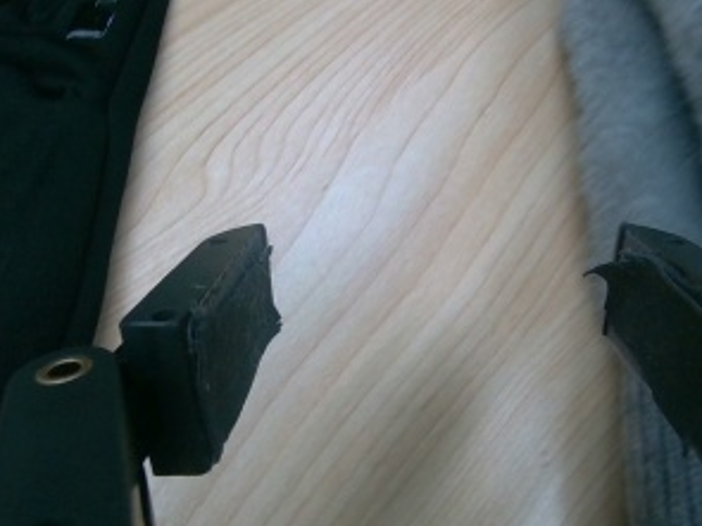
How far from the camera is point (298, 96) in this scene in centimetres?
17.7

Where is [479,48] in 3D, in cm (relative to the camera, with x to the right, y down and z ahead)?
(4.8, -8.0, 18.8)

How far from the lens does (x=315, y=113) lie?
17.4 cm

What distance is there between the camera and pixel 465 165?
0.165 m

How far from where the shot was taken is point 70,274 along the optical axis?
0.138 metres

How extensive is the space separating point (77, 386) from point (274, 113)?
123 millimetres

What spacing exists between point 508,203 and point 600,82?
0.053 meters

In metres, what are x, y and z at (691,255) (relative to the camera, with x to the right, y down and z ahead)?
(0.058, -0.001, 0.081)

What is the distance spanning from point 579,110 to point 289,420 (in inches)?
5.39

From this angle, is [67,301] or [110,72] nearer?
[67,301]

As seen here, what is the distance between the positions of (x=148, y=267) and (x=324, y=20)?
11.1 centimetres

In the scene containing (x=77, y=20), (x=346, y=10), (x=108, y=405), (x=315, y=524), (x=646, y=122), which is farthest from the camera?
(x=346, y=10)

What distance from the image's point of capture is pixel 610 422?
131 millimetres

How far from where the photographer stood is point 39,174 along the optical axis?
0.479 feet

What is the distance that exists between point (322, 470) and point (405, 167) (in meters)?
0.093

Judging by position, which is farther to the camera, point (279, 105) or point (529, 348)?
point (279, 105)

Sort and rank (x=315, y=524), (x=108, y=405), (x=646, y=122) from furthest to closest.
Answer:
1. (x=646, y=122)
2. (x=315, y=524)
3. (x=108, y=405)

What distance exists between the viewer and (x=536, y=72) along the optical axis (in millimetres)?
183

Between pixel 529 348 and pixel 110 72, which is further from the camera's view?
pixel 110 72

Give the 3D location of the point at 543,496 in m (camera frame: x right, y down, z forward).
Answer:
(0.048, 0.059, 0.124)

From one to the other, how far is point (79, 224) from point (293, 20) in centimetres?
10.6

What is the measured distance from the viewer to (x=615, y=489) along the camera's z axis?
0.125 meters

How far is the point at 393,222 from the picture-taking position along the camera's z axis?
0.514ft
